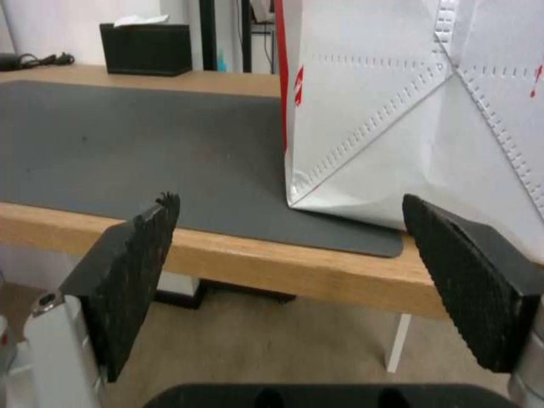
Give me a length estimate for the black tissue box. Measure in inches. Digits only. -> 9.1
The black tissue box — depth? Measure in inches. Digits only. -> 28.9
